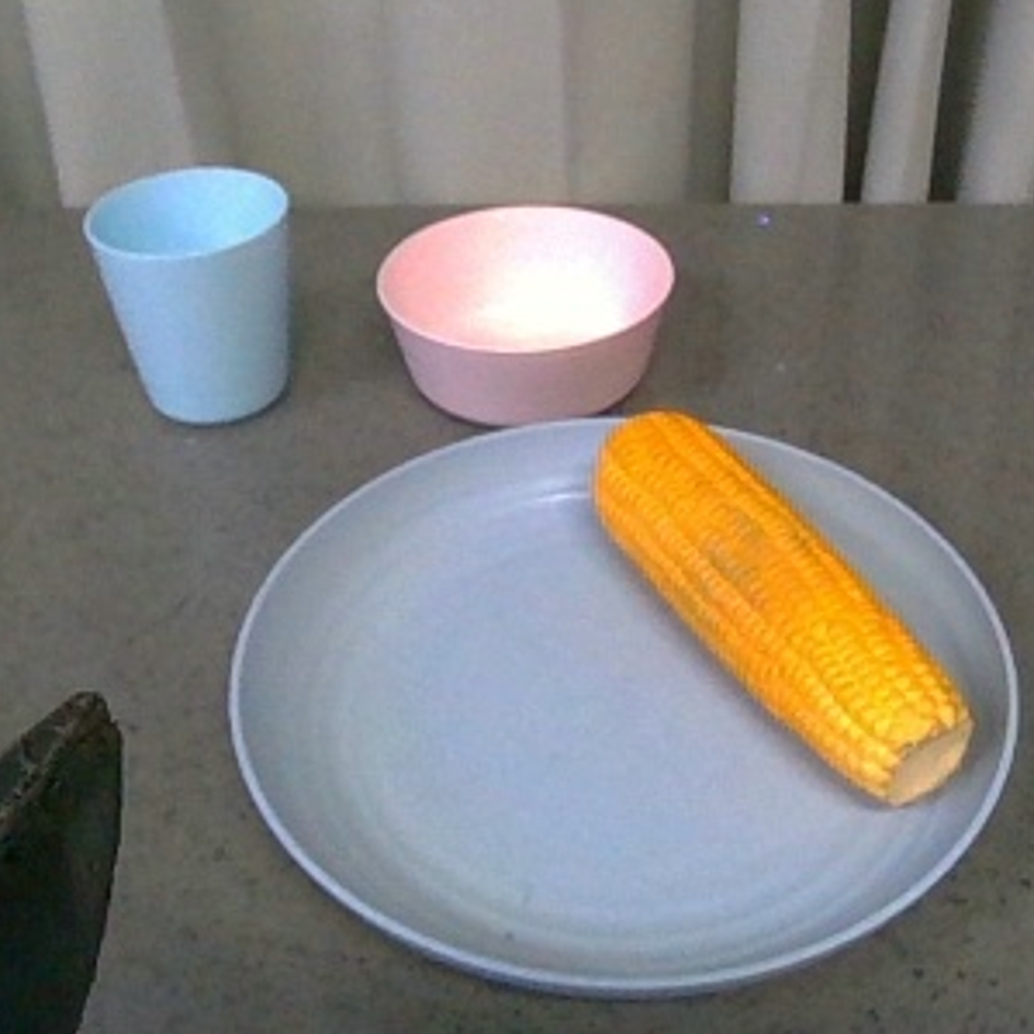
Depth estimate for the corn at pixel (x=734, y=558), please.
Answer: 40.9 centimetres
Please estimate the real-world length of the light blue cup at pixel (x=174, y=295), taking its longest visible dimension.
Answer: 10.3 centimetres
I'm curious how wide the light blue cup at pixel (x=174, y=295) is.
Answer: 6.9 centimetres
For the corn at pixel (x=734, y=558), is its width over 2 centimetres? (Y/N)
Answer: Y
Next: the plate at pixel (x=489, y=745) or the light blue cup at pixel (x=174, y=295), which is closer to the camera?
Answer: The plate
